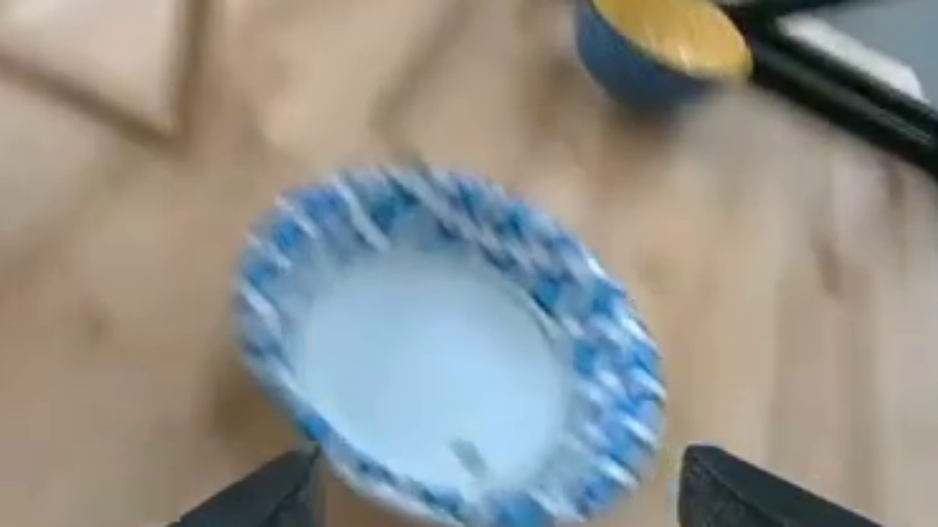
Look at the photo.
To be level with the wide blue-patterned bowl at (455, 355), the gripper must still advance 10.2 in.
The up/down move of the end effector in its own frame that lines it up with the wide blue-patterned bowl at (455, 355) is 3.2 in down.
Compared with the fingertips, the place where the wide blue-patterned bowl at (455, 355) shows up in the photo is higher.
